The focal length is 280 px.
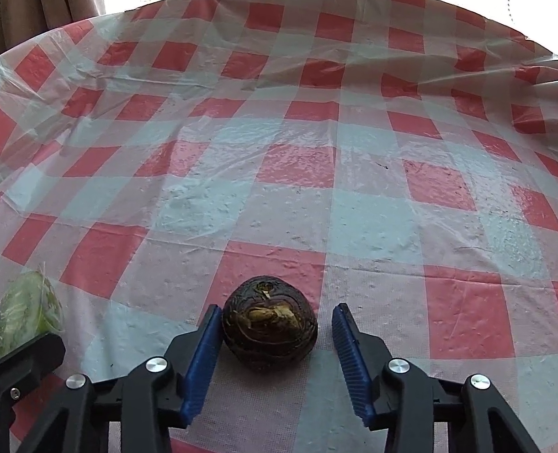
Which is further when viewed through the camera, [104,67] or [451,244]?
[104,67]

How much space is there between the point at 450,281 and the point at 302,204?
4.07 inches

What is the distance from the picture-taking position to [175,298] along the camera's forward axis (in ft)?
0.449

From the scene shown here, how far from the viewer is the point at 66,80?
0.295 metres

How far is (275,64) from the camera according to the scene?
0.355 meters

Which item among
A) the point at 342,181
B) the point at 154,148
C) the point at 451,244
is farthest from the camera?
the point at 154,148

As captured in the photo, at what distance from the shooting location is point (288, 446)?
3.41 inches

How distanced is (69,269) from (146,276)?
69mm

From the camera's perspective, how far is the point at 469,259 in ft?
0.472

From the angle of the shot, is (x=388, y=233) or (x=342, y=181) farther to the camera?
(x=342, y=181)

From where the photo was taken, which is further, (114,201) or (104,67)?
(104,67)

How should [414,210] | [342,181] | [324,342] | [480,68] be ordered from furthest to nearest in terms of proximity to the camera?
1. [480,68]
2. [342,181]
3. [414,210]
4. [324,342]

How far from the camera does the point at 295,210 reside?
0.178 m

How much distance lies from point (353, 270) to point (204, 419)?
0.104 m

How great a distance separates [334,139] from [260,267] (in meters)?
0.149

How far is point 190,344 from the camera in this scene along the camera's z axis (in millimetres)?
87

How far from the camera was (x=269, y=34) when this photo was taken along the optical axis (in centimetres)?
36.6

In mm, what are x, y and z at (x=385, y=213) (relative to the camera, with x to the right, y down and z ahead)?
(69, -9, 173)

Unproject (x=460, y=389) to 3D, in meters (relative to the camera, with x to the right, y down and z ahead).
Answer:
(0.057, 0.050, 0.063)

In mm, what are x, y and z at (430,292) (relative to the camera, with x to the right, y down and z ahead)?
(81, 34, 131)

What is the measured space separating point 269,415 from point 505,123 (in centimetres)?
46.5

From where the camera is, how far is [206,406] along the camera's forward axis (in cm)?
9.9

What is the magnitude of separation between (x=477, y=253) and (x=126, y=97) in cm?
43.6
